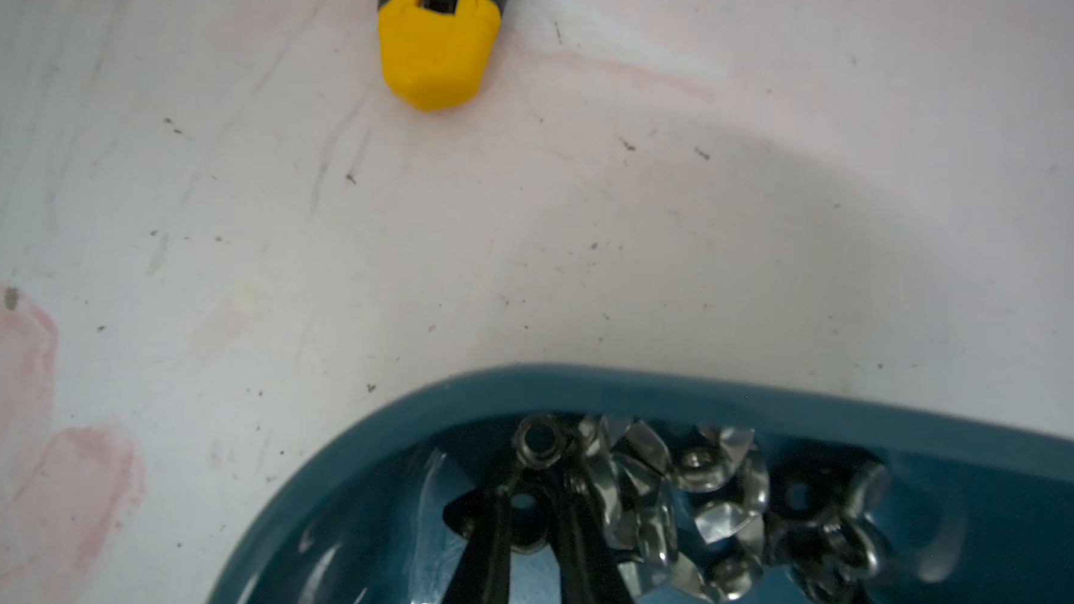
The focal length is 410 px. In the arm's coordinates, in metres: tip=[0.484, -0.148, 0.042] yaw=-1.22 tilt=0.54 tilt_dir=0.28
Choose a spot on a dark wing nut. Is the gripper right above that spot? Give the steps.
Dark wing nut: at (524, 516)
Where the gripper would land: (535, 499)
Gap right in the picture ≈ -0.003 m
Gap up in the picture ≈ -0.004 m
Picture right, in the arm's axes = (cos(yaw), sin(yaw)) = (cos(-1.22), sin(-1.22)) = (0.344, -0.939)
Picture up, in the arm's axes = (-sin(yaw), cos(yaw)) = (0.939, 0.344)
Move = gap right · picture right + gap up · picture up = -0.003 · (0.344, -0.939) + (-0.004) · (0.939, 0.344) = (-0.005, 0.001) m
Target = tip + move = (0.484, -0.148) + (-0.005, 0.001) = (0.479, -0.147) m
Length of the move = √((-0.005)² + 0.001²) = 0.005 m
Lined up (within 0.02 m)? 0.005 < 0.02, so yes
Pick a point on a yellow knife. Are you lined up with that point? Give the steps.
Yellow knife: at (438, 30)
Where the gripper would land: (535, 499)
Gap right in the picture ≈ -0.025 m
Gap up in the picture ≈ 0.113 m
Picture right, in the arm's axes = (cos(yaw), sin(yaw)) = (cos(-1.22), sin(-1.22)) = (0.344, -0.939)
Picture up, in the arm's axes = (-sin(yaw), cos(yaw)) = (0.939, 0.344)
Move = gap right · picture right + gap up · picture up = -0.025 · (0.344, -0.939) + 0.113 · (0.939, 0.344) = (0.098, 0.062) m
Target = tip + move = (0.484, -0.148) + (0.098, 0.062) = (0.582, -0.086) m
Length of the move = √(0.098² + 0.062²) = 0.116 m
Lined up (within 0.02 m)? 0.116 ≥ 0.02, so no
